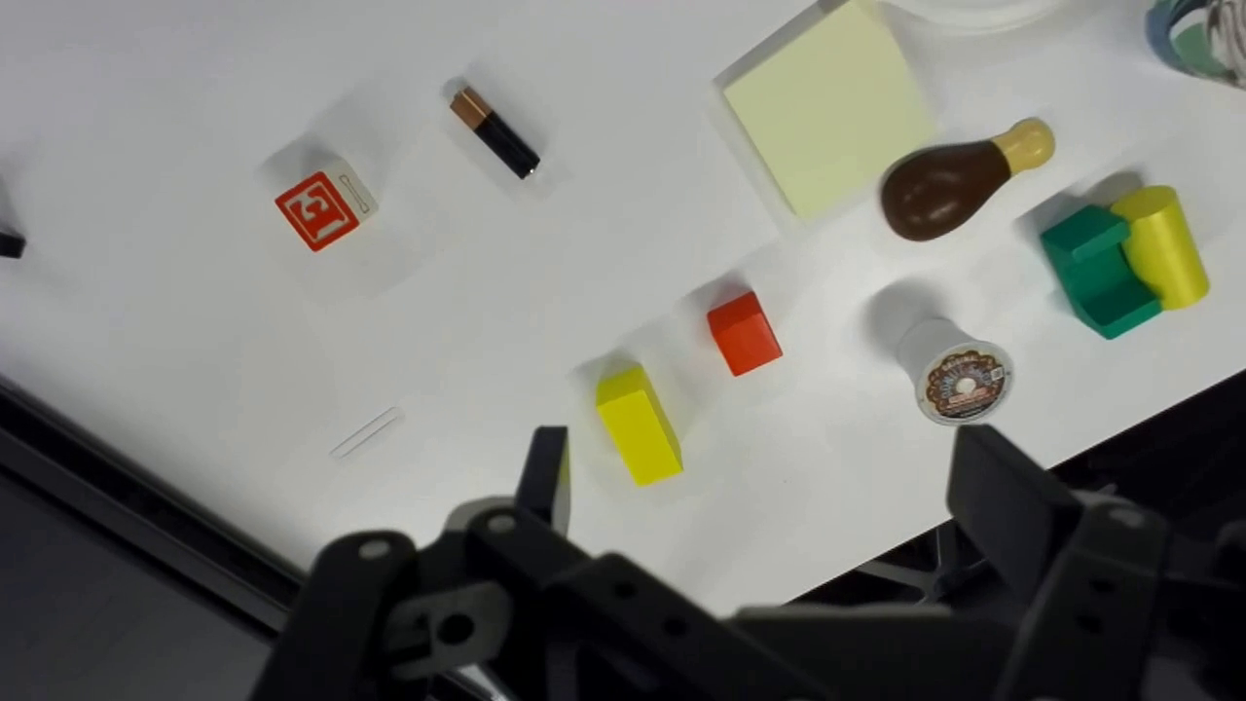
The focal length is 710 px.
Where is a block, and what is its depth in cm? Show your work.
Pixel: (641, 429)
Edges: (613, 372), (661, 480)
Size in pixels = sqrt((661 - 613)^2 + (480 - 372)^2) = 118 px
Real size: about 6.8 cm
Depth = focal length * real size / size in pixels = 710 * 6.8 / 118 = 40.9 cm
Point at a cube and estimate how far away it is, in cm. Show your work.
Pixel: (745, 334)
Edges: (728, 302), (758, 366)
Size in pixels = sqrt((758 - 728)^2 + (366 - 302)^2) = 71 px
Real size: about 3.8 cm
Depth = focal length * real size / size in pixels = 710 * 3.8 / 71 = 38.0 cm
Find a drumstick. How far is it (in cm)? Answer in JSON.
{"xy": [947, 190], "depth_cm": 35.1}
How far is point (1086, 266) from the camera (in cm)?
36.6
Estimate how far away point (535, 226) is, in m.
0.369
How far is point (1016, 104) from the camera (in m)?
0.346
